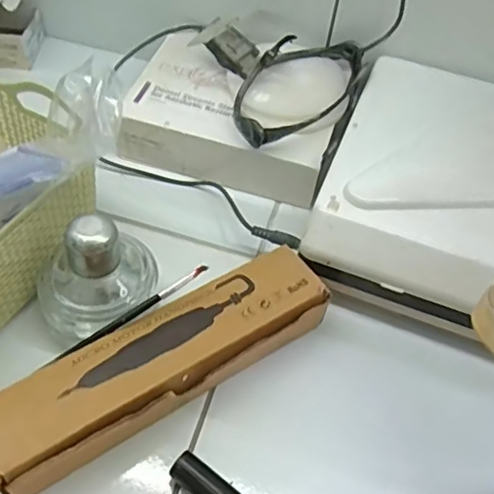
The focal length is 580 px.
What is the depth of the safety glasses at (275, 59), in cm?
45.0
